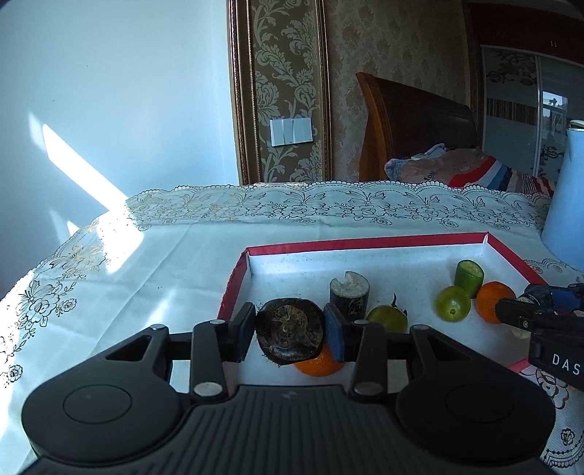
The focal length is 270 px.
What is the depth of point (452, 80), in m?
1.674
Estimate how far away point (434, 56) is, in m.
1.403
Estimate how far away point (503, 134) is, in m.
2.428
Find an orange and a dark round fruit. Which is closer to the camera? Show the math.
Orange: pixel (318, 365), depth ≈ 17.0 cm
Dark round fruit: pixel (289, 333), depth ≈ 13.1 cm
Depths: 13.1 < 17.0
Answer: dark round fruit
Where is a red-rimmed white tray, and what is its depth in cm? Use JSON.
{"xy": [364, 242], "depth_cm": 29.4}
